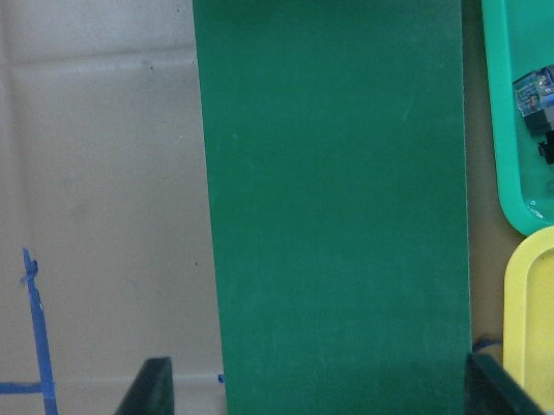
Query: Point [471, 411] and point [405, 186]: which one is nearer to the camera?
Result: Point [471, 411]
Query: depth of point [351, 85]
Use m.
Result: ~0.266 m
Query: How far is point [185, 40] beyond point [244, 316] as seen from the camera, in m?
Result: ~0.050 m
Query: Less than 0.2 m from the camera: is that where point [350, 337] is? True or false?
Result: False
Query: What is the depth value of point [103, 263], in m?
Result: ~0.371 m
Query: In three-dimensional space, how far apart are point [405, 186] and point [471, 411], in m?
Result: ~0.150 m
